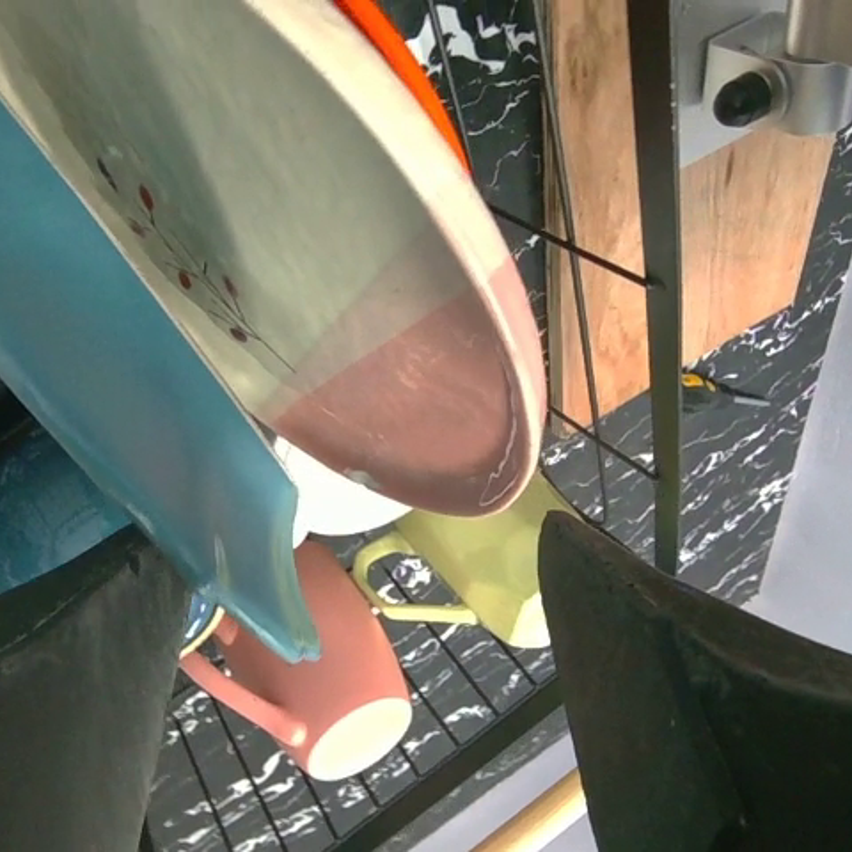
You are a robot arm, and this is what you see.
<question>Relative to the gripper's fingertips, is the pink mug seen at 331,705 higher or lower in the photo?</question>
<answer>lower</answer>
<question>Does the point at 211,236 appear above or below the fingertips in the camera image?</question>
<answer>above</answer>
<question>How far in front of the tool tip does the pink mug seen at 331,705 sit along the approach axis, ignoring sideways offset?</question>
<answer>0.048 meters</answer>
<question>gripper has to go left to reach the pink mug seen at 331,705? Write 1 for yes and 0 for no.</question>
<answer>1</answer>
